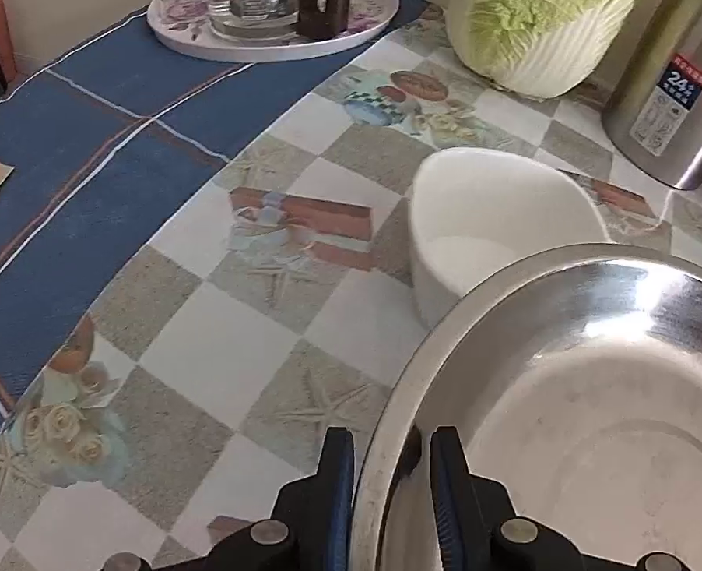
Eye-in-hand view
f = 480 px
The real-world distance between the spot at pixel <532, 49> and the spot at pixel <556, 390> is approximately 30.5cm.
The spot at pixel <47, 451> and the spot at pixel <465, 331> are 22.5cm apart.
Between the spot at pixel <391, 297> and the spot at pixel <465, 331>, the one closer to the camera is the spot at pixel <465, 331>.
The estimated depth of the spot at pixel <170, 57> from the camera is 40.4cm.
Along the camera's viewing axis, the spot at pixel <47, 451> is 20.9cm out.
